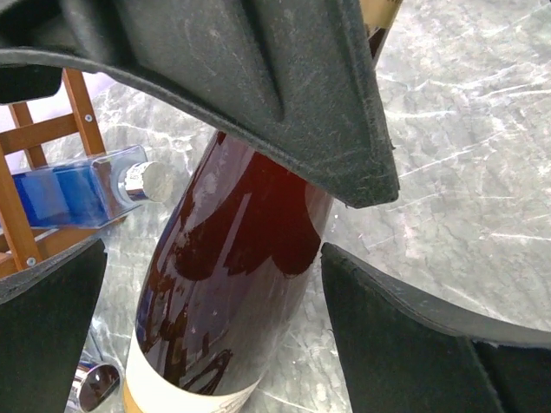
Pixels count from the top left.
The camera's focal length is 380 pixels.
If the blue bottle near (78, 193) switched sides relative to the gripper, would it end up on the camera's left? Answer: no
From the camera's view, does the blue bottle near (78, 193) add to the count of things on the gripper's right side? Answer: no
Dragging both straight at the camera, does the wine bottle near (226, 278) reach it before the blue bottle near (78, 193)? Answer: yes
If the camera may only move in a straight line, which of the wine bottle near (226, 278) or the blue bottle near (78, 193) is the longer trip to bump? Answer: the blue bottle
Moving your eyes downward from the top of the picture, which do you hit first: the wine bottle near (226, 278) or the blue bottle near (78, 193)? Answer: the blue bottle
